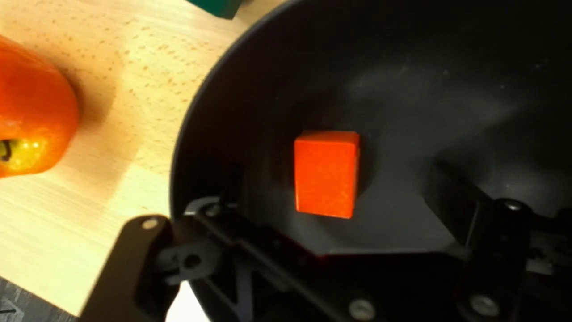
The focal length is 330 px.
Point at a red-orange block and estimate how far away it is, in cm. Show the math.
Pixel: (325, 174)
Opposite edges: (327, 130), (327, 216)
Size in the image = 216 − 130 = 86 px
True size ≈ 4.2 cm
Distance = focal length × true size ÷ size in the image = 330 × 4.2 ÷ 86 = 16.1 cm
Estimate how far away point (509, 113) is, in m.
0.139
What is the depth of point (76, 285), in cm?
27.7
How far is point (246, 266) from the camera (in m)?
0.093
